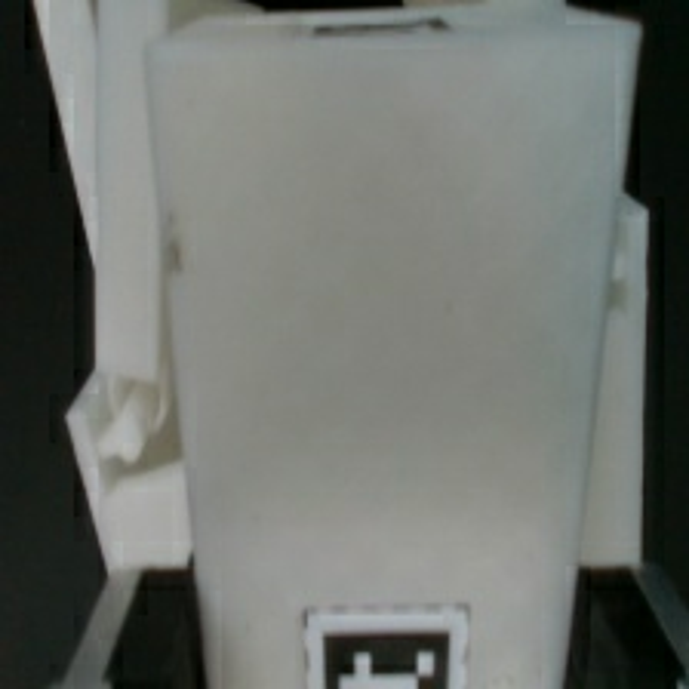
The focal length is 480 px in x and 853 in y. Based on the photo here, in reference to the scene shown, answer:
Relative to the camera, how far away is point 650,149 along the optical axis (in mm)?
228

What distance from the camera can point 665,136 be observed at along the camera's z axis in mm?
227

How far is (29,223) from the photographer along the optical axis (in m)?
0.22

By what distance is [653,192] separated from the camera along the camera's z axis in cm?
23.2

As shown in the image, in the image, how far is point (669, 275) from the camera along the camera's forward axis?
241 millimetres

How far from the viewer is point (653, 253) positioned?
0.24 meters
